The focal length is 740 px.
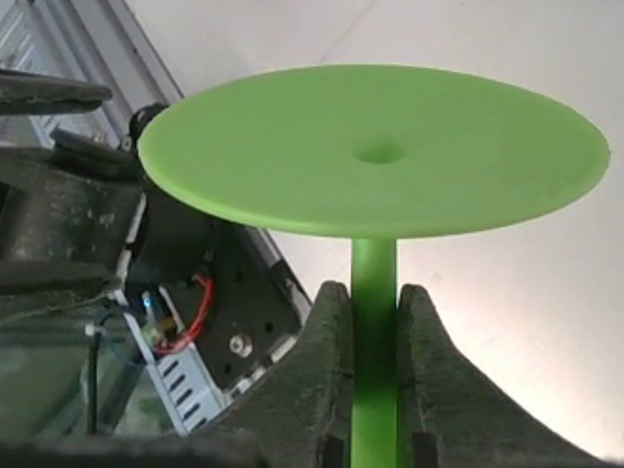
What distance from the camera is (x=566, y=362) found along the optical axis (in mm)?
349

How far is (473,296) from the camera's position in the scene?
38.1 centimetres

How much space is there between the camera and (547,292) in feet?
1.17

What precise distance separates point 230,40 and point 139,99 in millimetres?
86

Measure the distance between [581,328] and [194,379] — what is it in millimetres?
251

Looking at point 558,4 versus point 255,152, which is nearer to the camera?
point 255,152

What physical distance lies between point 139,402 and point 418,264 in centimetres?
22.8

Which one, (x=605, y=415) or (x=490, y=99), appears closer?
(x=490, y=99)

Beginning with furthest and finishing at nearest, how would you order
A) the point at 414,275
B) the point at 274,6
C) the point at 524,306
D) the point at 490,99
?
the point at 274,6
the point at 414,275
the point at 524,306
the point at 490,99

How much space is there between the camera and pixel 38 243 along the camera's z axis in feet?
1.22

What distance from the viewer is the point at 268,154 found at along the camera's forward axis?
0.12 metres

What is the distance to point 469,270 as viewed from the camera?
1.260 feet

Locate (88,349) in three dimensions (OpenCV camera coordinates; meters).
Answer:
(-0.158, 0.082, 0.549)

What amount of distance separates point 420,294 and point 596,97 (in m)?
0.26

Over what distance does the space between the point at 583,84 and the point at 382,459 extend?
0.28 meters

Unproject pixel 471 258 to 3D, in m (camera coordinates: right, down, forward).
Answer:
(0.084, 0.013, 0.385)

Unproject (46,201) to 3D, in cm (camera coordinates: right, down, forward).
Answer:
(-12.7, -1.6, 37.0)

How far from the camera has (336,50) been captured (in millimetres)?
451

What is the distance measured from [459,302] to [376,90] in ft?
0.85

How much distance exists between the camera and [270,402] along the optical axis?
0.292 feet

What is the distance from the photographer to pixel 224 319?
1.538 ft

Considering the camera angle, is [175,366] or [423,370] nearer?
[423,370]

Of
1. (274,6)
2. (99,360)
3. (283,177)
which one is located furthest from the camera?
(99,360)
